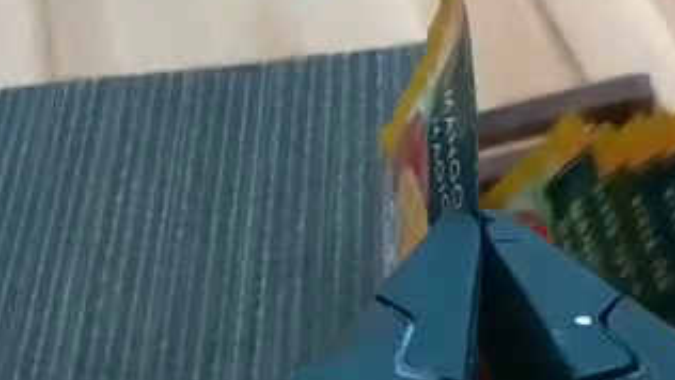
straight-line distance the point at (50, 139) to the point at (16, 65) (cm):
5.0
farther from lens, the point at (665, 159) or the point at (293, 30):
point at (293, 30)
the point at (82, 150) camera distance (cm):
30.9
extra camera distance the point at (50, 139) compared to the point at (505, 62) (cm):
4.9
